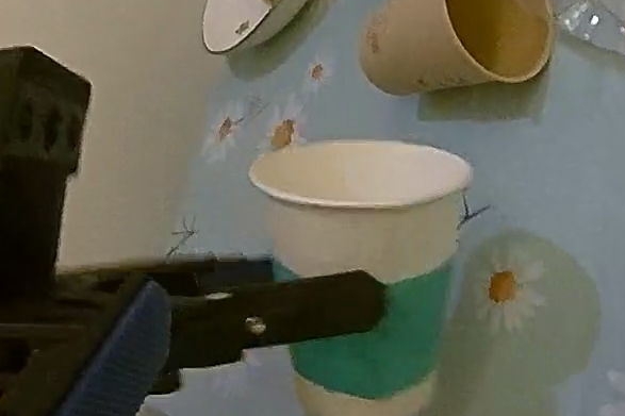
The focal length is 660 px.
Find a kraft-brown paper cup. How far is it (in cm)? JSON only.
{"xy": [436, 31], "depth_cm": 28.7}
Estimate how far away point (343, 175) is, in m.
0.239
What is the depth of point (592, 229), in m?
0.252
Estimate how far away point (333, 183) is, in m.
0.238
